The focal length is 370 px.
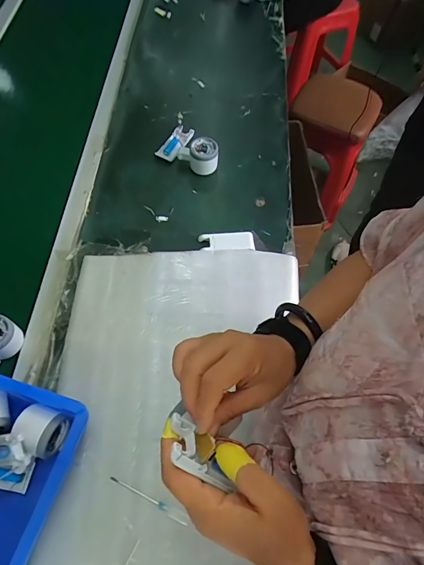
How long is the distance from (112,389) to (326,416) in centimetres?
36.7

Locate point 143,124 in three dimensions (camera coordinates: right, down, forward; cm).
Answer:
(-15.5, -35.9, 83.7)

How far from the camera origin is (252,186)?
75.8 cm

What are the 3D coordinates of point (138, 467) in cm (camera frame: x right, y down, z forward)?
(-10.2, 25.9, 51.5)

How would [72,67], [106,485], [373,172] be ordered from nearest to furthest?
[106,485] → [72,67] → [373,172]

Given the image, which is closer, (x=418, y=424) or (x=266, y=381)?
(x=418, y=424)

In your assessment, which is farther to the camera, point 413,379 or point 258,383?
point 258,383

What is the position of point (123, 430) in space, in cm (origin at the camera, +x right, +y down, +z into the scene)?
(-12.9, 21.5, 53.6)

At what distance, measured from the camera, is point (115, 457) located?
51.8 cm

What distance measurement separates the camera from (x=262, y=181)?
76.7 centimetres

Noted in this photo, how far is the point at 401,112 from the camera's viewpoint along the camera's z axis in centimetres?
97.4

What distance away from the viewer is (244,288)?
0.654 meters

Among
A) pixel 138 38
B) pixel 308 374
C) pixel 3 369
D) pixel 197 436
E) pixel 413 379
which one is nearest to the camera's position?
pixel 413 379

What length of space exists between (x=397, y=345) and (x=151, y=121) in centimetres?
76.2

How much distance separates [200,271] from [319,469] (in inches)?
16.32

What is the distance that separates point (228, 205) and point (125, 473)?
509 millimetres

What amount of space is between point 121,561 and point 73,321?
1.117ft

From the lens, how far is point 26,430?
47.6cm

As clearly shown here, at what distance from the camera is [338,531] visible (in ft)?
0.855

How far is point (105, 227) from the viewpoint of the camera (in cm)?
70.7

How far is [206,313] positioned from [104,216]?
285mm

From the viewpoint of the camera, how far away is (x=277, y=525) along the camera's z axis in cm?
25.4
